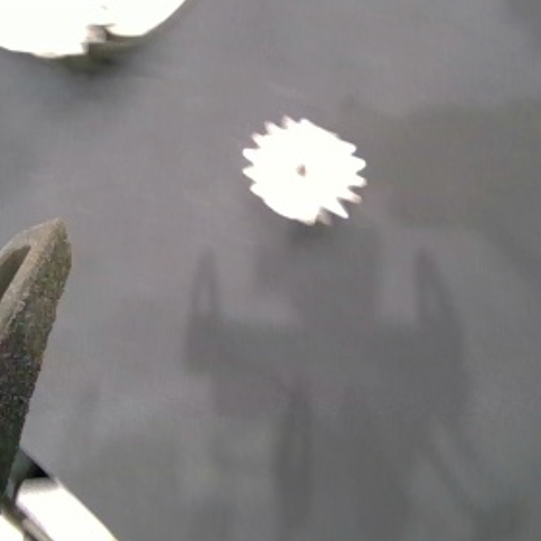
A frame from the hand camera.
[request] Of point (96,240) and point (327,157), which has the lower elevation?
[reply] Point (96,240)
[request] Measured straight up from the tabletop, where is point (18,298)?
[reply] 0.207 m
